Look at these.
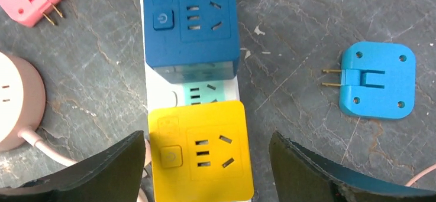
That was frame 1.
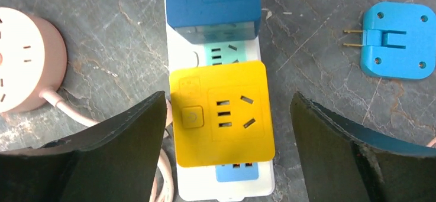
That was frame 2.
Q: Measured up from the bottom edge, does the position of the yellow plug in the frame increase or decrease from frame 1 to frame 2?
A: increase
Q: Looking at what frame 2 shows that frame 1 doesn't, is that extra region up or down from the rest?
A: down
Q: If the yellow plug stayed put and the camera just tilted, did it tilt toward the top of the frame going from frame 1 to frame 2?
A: no
